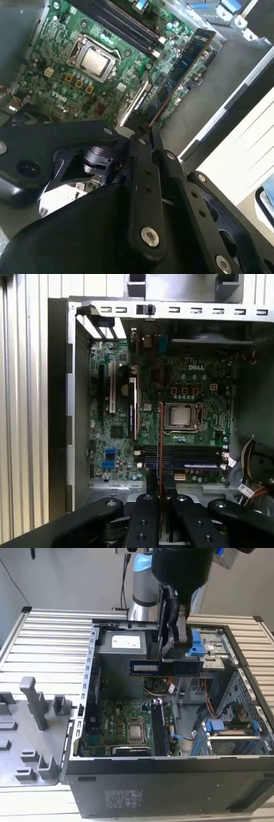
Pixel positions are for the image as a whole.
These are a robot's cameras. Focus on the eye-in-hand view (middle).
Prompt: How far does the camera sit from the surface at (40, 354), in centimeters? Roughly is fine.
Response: Somewhere near 40 centimeters.

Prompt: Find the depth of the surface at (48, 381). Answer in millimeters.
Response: Looks like 237 millimeters.

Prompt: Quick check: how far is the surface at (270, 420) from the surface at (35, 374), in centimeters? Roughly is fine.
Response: Around 38 centimeters.

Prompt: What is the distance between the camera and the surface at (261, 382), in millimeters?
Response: Around 303 millimeters.

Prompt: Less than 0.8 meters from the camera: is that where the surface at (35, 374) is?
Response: yes

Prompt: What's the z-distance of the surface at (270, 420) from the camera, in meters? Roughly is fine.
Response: About 0.28 meters.

